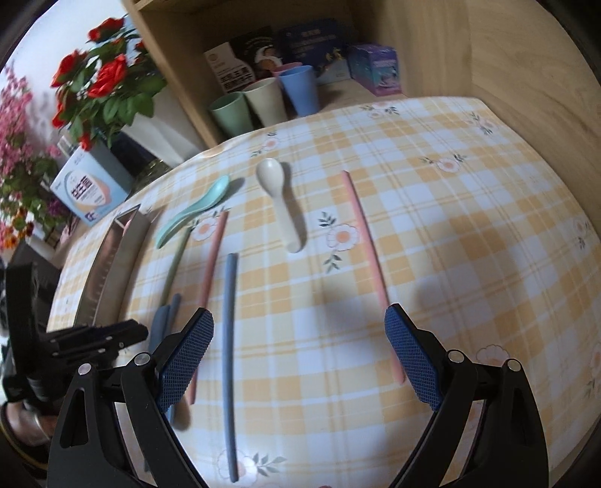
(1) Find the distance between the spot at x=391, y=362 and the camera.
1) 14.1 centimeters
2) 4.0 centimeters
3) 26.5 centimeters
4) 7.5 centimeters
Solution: 1)
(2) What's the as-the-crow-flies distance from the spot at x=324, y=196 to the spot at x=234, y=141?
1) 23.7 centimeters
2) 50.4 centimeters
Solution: 1)
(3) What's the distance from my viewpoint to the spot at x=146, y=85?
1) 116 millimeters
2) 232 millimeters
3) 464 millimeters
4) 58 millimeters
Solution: 2)
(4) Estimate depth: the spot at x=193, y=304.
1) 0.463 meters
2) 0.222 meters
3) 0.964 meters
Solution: 2)
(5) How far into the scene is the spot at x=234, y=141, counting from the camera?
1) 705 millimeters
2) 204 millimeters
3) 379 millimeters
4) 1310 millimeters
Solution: 3)
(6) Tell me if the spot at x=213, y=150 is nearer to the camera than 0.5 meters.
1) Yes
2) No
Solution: 1)
